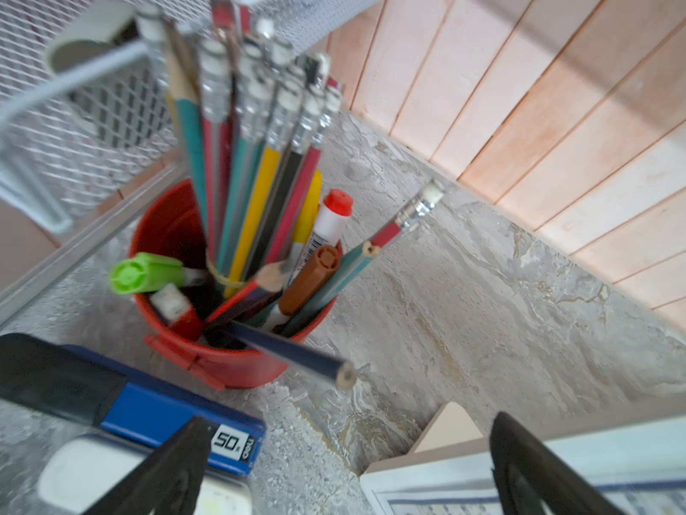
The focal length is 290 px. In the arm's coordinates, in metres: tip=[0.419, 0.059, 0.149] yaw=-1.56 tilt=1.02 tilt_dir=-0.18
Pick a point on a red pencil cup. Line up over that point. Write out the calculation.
Red pencil cup: at (221, 356)
Going straight down, the gripper lands at: (292, 435)
Error right in the image ≈ -0.045 m
Error up in the image ≈ 0.024 m
Image right, in the arm's axes = (cos(yaw), sin(yaw)) = (cos(-1.56), sin(-1.56)) = (0.011, -1.000)
Image up, in the arm's axes = (-sin(yaw), cos(yaw)) = (1.000, 0.011)
Move = error right * image right + error up * image up = -0.045 * (0.011, -1.000) + 0.024 * (1.000, 0.011) = (0.024, 0.045) m
New position = tip + move = (0.419, 0.059) + (0.024, 0.045) = (0.443, 0.104) m
Distance to move = sqrt(0.024^2 + 0.045^2) = 0.051 m
Lined up already (within 0.02 m)? 0.051 >= 0.02, so no
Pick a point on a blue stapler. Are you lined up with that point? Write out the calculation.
Blue stapler: at (143, 400)
Going straight down, the gripper lands at: (292, 435)
Error right in the image ≈ -0.088 m
Error up in the image ≈ 0.015 m
Image right, in the arm's axes = (cos(yaw), sin(yaw)) = (cos(-1.56), sin(-1.56)) = (0.011, -1.000)
Image up, in the arm's axes = (-sin(yaw), cos(yaw)) = (1.000, 0.011)
Move = error right * image right + error up * image up = -0.088 * (0.011, -1.000) + 0.015 * (1.000, 0.011) = (0.014, 0.088) m
New position = tip + move = (0.419, 0.059) + (0.014, 0.088) = (0.433, 0.147) m
Distance to move = sqrt(0.014^2 + 0.088^2) = 0.089 m
Lined up (within 0.02 m)? 0.089 >= 0.02, so no
